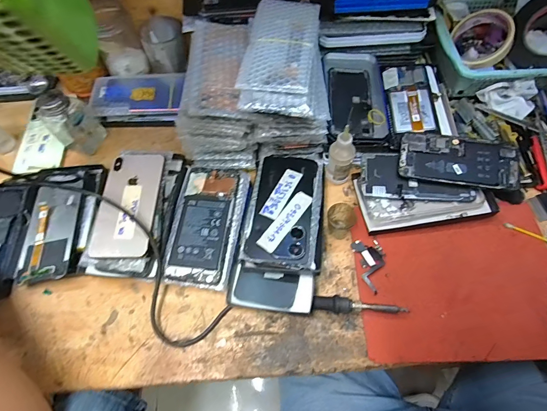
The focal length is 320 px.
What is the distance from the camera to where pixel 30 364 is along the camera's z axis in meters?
0.391

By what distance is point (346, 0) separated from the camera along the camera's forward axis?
0.470m

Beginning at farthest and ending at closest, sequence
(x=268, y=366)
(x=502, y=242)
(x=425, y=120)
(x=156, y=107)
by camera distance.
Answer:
(x=156, y=107) > (x=425, y=120) > (x=502, y=242) > (x=268, y=366)

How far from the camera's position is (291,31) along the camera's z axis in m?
0.425

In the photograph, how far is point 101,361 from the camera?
388 millimetres

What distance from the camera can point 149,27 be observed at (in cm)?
54.7

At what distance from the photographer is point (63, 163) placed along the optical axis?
522 mm

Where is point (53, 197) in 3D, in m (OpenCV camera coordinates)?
(-0.319, -0.011, 0.472)

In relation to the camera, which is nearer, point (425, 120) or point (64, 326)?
point (64, 326)

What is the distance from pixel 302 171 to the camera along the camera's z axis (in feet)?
1.466

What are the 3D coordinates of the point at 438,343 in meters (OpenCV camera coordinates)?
(0.194, 0.161, 0.372)

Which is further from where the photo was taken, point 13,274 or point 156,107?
point 156,107

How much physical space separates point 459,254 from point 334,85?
0.312 meters

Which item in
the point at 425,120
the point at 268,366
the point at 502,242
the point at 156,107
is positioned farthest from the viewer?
the point at 156,107

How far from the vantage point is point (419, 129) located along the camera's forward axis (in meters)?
0.480

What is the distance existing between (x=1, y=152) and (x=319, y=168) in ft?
1.714

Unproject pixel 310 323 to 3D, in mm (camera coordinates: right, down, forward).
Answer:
(47, 146, 396)

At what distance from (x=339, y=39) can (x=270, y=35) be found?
0.156m

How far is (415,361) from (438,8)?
53.4 cm

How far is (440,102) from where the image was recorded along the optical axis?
49.9 cm

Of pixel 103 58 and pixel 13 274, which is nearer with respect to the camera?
pixel 13 274

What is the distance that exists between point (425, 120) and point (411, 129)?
27mm

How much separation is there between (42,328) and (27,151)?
0.295 metres
